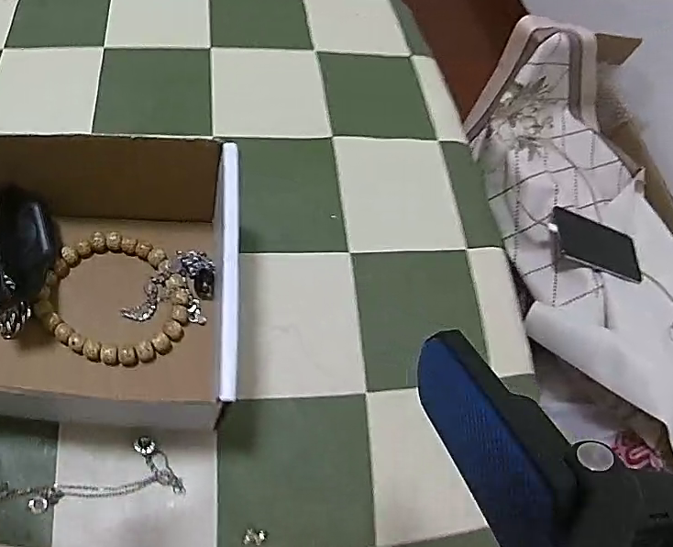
shallower of pixel (499, 278) and pixel (446, 469): pixel (446, 469)
depth separation pixel (102, 258) to pixel (579, 178): 468 millimetres
pixel (626, 239) z distance from camera: 721 millimetres
